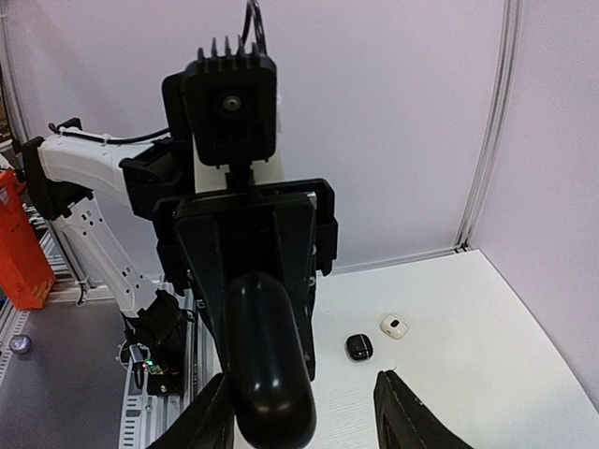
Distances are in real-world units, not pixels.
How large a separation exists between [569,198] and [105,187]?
75.1 cm

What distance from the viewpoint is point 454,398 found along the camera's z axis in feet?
1.500

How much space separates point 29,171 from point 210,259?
1.223 feet

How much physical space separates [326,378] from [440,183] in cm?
51.9

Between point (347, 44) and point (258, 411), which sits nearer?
point (258, 411)

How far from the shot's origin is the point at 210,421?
0.068m

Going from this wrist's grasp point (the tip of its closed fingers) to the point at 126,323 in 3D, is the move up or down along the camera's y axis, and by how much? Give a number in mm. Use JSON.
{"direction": "down", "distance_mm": 110}

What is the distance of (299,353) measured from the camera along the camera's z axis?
91mm

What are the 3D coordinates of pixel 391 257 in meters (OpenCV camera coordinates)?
(0.244, 0.091, 0.833)

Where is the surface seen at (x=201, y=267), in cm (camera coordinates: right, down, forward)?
(-4.1, 1.8, 12.9)

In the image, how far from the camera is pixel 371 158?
0.654 meters

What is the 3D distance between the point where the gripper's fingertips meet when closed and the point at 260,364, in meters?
0.020

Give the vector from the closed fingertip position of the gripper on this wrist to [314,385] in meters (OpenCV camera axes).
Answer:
(0.023, 0.227, 0.409)

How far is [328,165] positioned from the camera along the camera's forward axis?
64.5cm

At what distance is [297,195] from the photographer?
16.7 centimetres

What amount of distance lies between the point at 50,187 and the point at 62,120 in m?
0.242

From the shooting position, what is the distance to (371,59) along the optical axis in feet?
1.749

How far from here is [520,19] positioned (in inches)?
18.71

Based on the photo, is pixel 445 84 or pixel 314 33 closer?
pixel 314 33

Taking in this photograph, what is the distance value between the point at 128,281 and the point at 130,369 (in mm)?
219

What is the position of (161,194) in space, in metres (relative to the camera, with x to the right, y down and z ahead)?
(-0.115, -0.025, 0.247)

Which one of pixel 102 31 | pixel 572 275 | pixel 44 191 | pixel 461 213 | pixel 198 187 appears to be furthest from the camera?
pixel 461 213

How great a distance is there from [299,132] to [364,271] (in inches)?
13.99

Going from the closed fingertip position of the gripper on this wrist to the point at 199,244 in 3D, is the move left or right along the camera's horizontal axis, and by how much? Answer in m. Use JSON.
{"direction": "left", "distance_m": 0.046}

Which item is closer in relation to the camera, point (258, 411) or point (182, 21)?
point (258, 411)

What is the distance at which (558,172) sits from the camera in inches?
19.31

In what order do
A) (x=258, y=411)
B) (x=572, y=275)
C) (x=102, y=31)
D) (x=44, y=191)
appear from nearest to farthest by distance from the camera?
(x=258, y=411)
(x=44, y=191)
(x=102, y=31)
(x=572, y=275)
